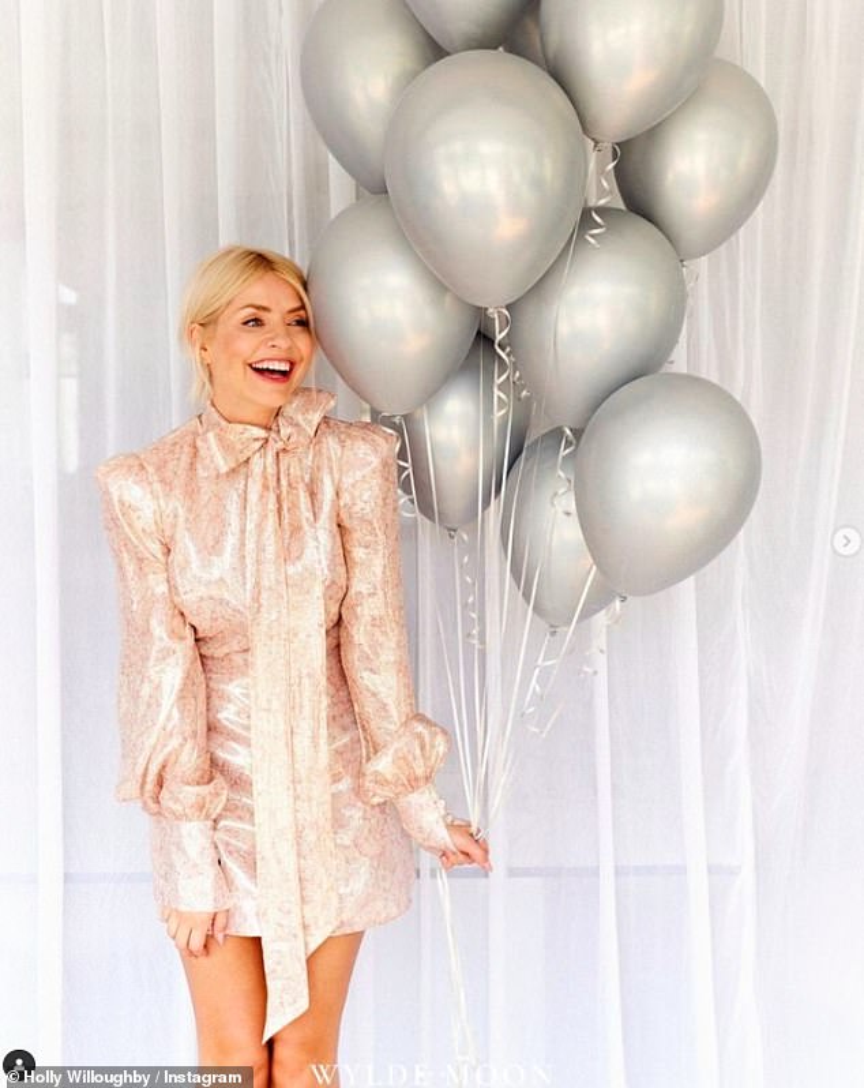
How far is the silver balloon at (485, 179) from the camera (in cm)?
144.6
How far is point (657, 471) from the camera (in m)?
1.533
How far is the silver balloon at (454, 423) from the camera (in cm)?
173.8
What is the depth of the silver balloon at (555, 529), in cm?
173.7
